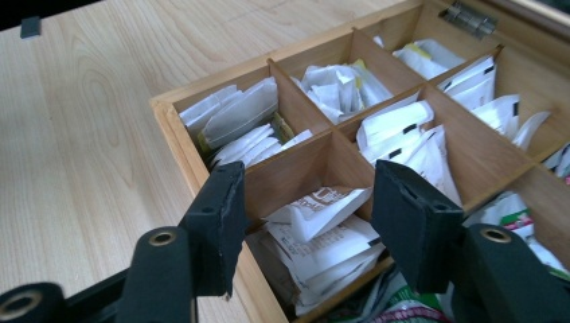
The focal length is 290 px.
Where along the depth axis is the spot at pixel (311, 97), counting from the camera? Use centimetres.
19.1 centimetres
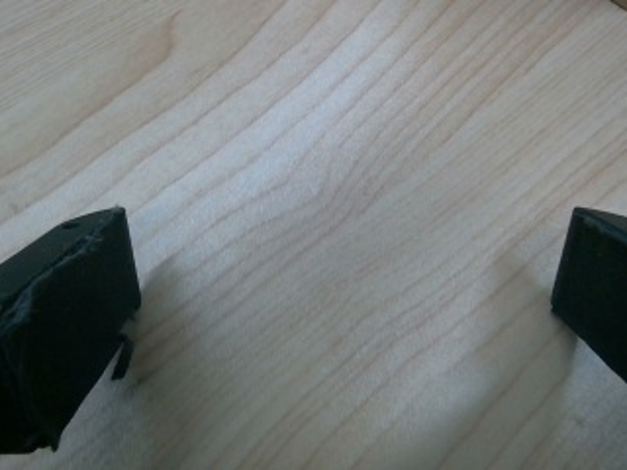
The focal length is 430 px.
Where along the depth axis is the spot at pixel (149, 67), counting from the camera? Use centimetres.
12.0 centimetres
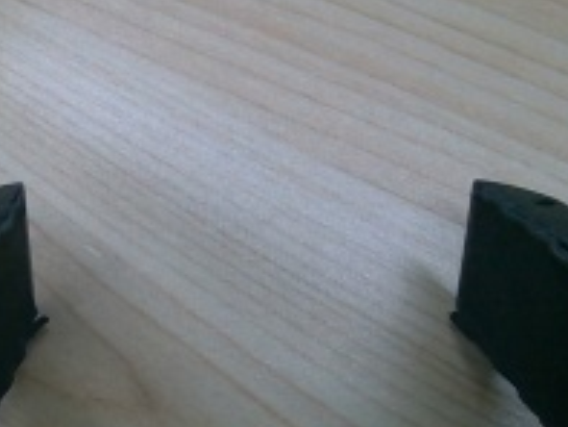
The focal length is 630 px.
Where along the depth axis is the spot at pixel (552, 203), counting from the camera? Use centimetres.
8.5 centimetres
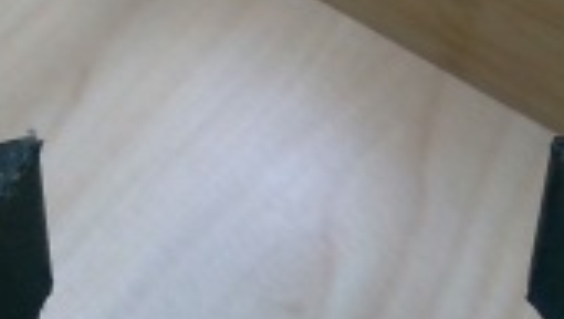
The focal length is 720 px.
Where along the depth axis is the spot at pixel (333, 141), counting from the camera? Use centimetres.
20.7 centimetres
